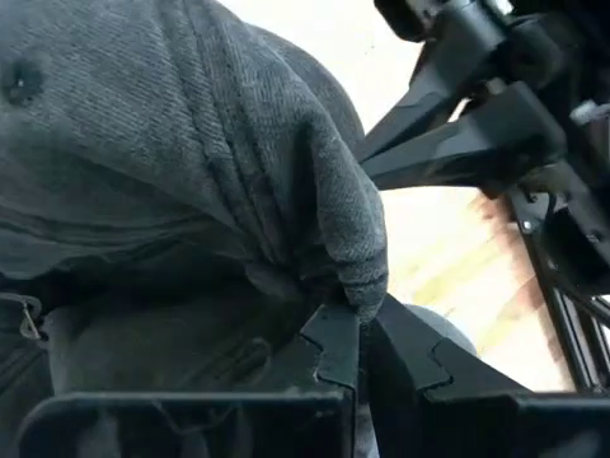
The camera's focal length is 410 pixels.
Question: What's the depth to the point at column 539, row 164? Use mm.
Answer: 168mm.

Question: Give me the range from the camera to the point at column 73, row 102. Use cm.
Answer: 9.9cm.

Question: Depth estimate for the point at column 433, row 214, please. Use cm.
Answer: 49.1cm.

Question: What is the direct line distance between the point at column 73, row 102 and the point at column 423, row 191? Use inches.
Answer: 17.0in.

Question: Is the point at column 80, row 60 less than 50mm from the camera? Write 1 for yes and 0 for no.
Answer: 0

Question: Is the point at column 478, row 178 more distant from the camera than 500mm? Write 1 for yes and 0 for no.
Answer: 0

